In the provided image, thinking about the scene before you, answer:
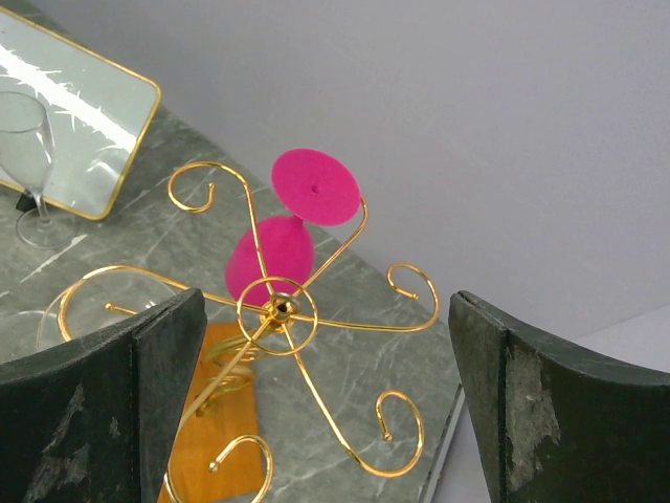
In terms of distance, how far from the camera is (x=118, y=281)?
0.559m

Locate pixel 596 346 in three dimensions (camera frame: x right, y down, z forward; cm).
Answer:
(34.6, 13.3, 55.7)

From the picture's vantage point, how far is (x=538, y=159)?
19.07 inches

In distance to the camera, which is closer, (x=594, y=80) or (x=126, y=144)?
(x=594, y=80)

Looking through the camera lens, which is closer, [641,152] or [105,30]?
[641,152]

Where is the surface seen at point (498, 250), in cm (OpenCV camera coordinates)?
(22.5, 0.4, 59.2)

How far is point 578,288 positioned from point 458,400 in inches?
10.63

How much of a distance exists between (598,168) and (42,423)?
20.79 inches

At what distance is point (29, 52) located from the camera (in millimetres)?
537

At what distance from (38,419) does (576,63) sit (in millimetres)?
492

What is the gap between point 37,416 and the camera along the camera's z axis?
6.3cm

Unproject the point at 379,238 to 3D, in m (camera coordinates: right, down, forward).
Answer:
(0.062, -0.017, 0.698)

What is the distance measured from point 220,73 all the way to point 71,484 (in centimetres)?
66.0

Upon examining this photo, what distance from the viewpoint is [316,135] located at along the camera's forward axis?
0.623 meters

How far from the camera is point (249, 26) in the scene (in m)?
0.558

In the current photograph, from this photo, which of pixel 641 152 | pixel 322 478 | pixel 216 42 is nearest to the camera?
pixel 641 152

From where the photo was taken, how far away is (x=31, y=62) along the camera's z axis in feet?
1.765

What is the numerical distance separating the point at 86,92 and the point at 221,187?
0.232 meters

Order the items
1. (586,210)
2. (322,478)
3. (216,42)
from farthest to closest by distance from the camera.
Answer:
(216,42)
(322,478)
(586,210)

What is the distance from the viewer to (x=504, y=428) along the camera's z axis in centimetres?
9.9

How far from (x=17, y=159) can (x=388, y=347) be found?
1.804ft

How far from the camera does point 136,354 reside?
96mm
